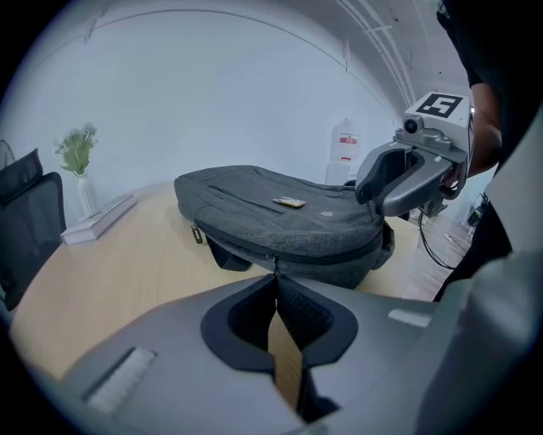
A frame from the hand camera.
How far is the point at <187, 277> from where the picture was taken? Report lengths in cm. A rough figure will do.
13 cm.
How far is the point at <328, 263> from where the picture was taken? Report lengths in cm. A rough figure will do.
12 cm.
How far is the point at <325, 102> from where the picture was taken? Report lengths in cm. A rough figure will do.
99 cm.
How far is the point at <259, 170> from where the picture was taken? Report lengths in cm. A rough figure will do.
41 cm.
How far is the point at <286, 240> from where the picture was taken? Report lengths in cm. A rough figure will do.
12 cm.
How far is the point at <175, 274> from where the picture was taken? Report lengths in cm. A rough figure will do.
13 cm.
